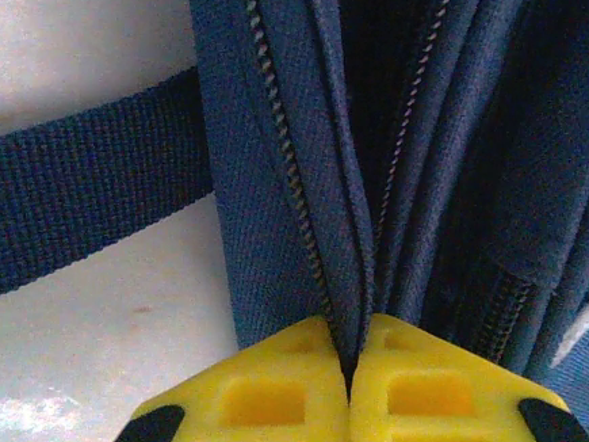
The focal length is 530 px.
If the gripper's fingertips can go 6 centimetres, is the zipper teeth seen at column 305, row 224 too far away to reach in a straight line? (yes/no)
no

To avoid the dark strap seen at column 44, row 202, does the gripper go right or left?
right

